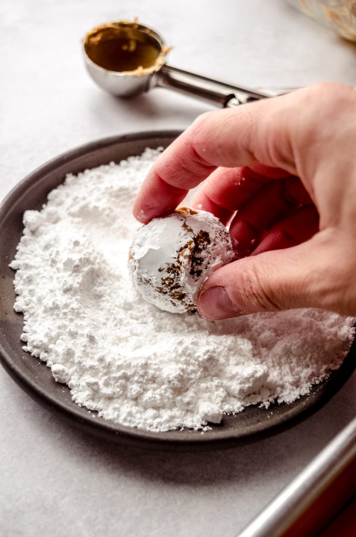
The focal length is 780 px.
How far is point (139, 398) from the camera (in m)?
0.282
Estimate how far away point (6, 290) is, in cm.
30.7
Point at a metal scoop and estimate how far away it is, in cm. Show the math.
Pixel: (149, 68)
Edges: (83, 44), (268, 96)
Size in the image = sqrt((268 - 83)^2 + (96 - 44)^2) = 192 px
Physical size ≈ 10.0 cm
Depth = focal length * physical size / size in the image = 780 * 10.0 / 192 = 40.6 cm
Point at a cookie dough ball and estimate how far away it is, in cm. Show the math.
Pixel: (178, 258)
Edges: (142, 295), (216, 217)
Size in the image = sqrt((216 - 142)^2 + (295 - 217)^2) = 108 px
Physical size ≈ 4.1 cm
Depth = focal length * physical size / size in the image = 780 * 4.1 / 108 = 29.6 cm
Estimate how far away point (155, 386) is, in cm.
28.2
